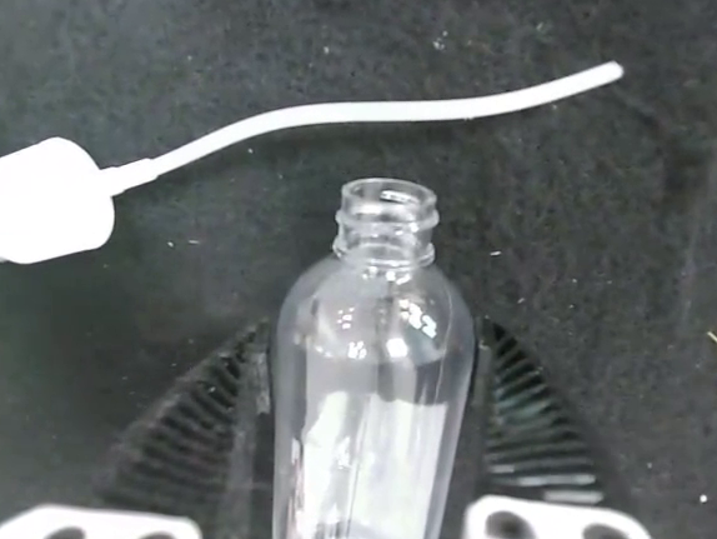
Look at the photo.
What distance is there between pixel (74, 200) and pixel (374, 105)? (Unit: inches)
2.7
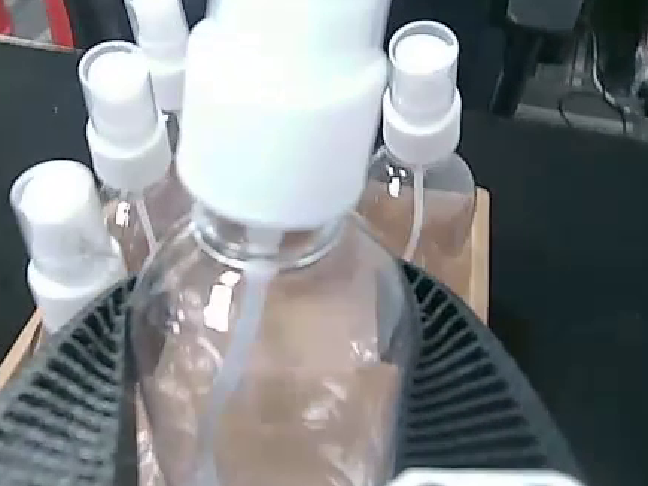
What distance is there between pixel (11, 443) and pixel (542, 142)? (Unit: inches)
13.3
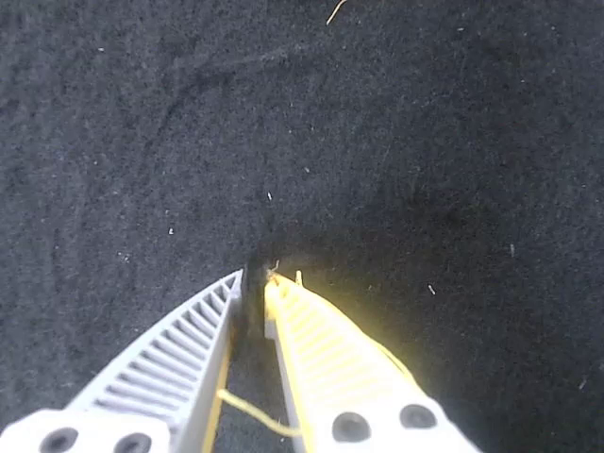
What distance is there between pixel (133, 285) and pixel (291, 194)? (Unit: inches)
2.4
